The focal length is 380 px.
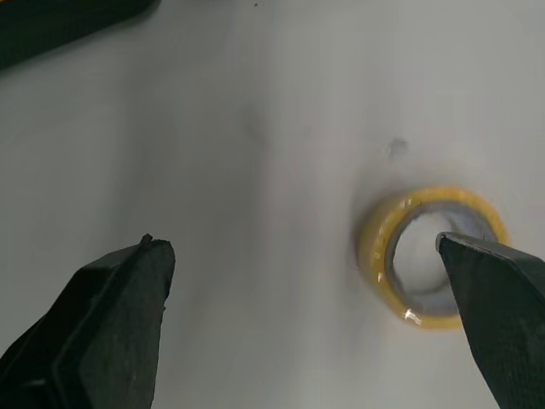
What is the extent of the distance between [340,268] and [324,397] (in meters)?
0.04

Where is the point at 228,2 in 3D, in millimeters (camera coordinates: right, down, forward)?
(-15, -71, 134)

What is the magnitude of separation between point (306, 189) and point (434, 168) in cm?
4.5

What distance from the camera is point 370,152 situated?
134mm

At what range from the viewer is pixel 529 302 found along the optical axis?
0.06 meters

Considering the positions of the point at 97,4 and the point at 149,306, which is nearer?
the point at 149,306

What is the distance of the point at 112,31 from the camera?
0.13 meters

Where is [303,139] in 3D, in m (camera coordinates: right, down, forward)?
(0.011, -0.023, 0.134)

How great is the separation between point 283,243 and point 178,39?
80mm

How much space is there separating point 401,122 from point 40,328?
120 millimetres

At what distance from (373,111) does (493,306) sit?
0.08m

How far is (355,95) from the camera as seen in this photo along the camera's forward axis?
0.442 ft

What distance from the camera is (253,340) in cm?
12.9

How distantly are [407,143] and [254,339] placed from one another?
0.281ft

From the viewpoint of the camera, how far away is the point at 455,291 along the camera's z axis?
93mm

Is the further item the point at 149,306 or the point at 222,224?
the point at 222,224

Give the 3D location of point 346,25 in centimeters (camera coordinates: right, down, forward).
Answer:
(2.6, -6.4, 13.5)

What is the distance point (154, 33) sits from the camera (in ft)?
0.43

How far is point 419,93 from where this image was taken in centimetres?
13.4

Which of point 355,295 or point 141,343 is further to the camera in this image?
point 355,295

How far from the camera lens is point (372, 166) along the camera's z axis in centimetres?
13.4
